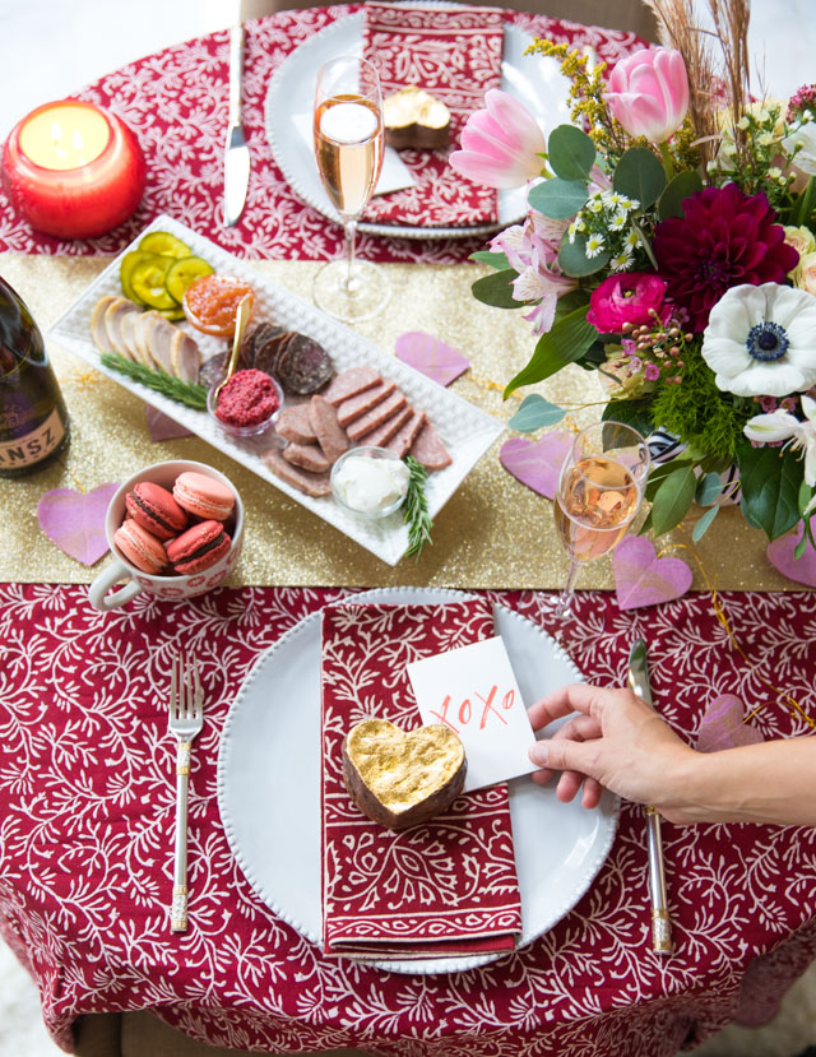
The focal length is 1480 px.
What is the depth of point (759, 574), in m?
1.111
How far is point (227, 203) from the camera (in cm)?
124.6
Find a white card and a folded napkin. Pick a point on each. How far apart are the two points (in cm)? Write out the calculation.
White card: at (477, 708), depth ≈ 103.6 cm
Folded napkin: at (432, 856), depth ≈ 98.3 cm
Offset in the image plane ≈ 9.7 cm
Depth offset = 103.6 - 98.3 = 5.3 cm
Straight-line distance = sqrt(offset in the image plane^2 + depth offset^2) = sqrt(9.7^2 + 5.3^2) = 11.1 cm
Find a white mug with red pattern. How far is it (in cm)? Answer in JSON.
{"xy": [162, 582], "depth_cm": 103.9}
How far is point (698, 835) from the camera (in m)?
1.016
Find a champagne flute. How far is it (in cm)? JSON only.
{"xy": [348, 180], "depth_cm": 114.1}
